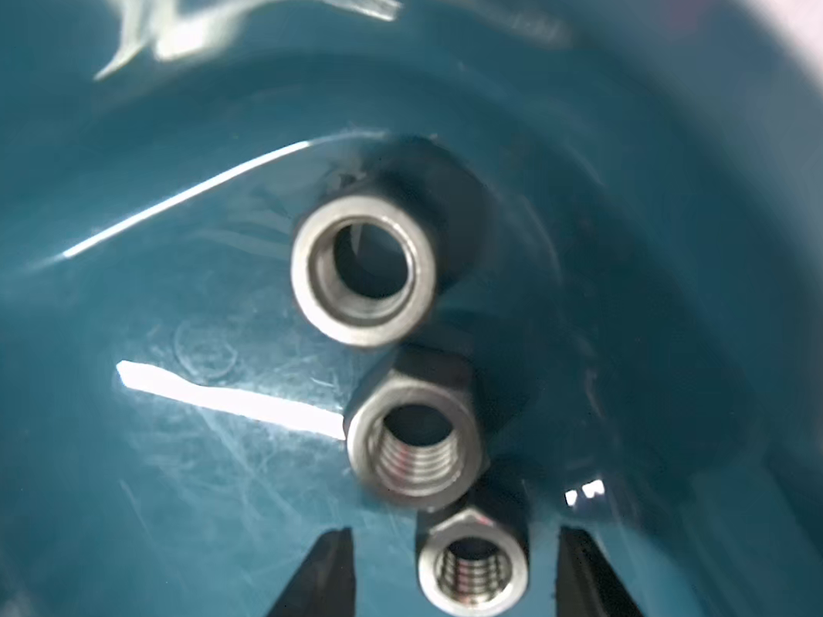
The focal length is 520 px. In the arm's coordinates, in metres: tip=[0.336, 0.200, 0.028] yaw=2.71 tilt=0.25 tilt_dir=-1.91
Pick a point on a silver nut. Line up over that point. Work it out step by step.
Silver nut: pixel (472, 571)
Spot straight below the gripper: (465, 552)
Error right in the image: about 0.002 m
Error up in the image: about -0.004 m
Image right, in the arm's axes = (cos(yaw), sin(yaw)) = (cos(2.71), sin(2.71)) = (-0.908, 0.418)
Image up, in the arm's axes = (-sin(yaw), cos(yaw)) = (-0.418, -0.908)
Move = error right * image right + error up * image up = 0.002 * (-0.908, 0.418) + (-0.004) * (-0.418, -0.908) = (0.000, 0.004) m
Target = tip + move = (0.336, 0.200) + (0.000, 0.004) = (0.336, 0.204) m
Distance to move = sqrt(0.000^2 + 0.004^2) = 0.004 m
Already lined up (within 0.02 m)? 0.004 < 0.02, so yes
